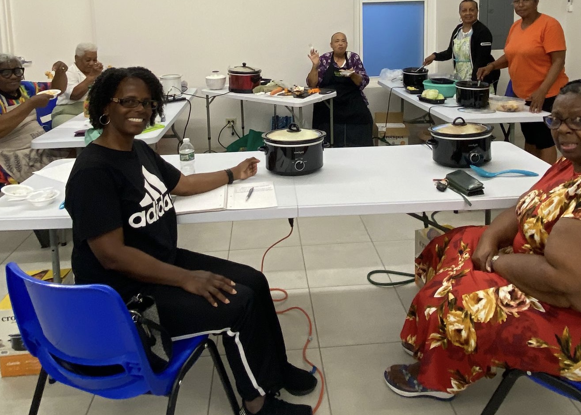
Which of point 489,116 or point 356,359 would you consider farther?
point 489,116

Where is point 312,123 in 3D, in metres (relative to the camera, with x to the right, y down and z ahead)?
(0.20, -0.76, 5.48)

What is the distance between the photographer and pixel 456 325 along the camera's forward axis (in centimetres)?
174

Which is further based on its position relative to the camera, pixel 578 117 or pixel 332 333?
pixel 332 333

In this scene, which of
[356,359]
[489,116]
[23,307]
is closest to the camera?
[23,307]

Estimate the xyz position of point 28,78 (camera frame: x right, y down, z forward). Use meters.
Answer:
(-2.50, -1.24, 5.85)

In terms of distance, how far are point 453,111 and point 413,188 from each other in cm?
176

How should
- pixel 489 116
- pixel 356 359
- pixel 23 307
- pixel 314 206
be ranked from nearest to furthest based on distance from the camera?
pixel 23 307, pixel 314 206, pixel 356 359, pixel 489 116

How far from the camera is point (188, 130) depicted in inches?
240

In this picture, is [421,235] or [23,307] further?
[421,235]

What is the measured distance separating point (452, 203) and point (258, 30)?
168 inches

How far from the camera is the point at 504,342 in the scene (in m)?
1.65

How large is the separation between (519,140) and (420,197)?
4.48m

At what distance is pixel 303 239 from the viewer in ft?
11.9

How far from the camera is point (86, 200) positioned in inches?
65.9

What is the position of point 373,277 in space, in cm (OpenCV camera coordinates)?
(42, 35, 307)

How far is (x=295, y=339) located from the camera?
99.7 inches

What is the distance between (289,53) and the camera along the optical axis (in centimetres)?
591

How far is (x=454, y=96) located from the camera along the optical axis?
430cm

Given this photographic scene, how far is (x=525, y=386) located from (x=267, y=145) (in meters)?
1.28

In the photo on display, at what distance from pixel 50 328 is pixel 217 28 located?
15.6 feet

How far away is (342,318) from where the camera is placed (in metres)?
2.68

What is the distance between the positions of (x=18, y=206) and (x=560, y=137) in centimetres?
172
